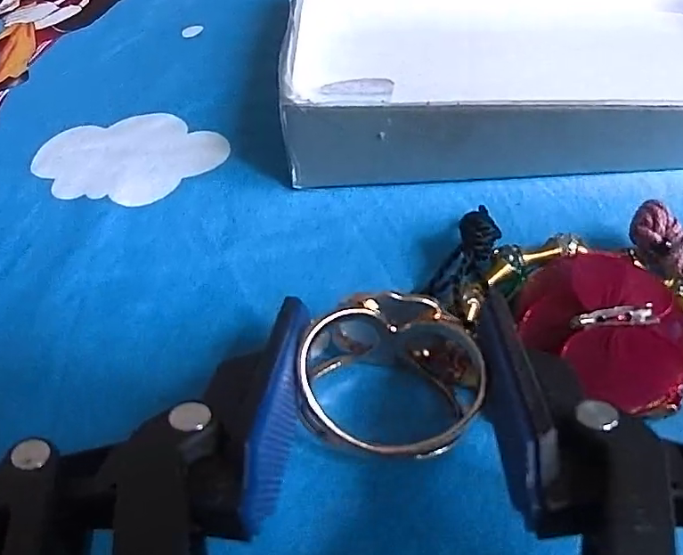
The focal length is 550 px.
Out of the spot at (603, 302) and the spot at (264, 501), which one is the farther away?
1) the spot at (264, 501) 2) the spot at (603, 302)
2

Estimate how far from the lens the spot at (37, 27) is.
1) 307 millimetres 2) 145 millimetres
1

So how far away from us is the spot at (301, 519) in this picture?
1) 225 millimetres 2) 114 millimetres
2

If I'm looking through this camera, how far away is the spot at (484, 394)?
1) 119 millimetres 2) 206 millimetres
1

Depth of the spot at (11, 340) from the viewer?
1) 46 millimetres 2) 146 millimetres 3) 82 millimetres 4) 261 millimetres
2

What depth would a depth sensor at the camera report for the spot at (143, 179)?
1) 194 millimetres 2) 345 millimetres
1

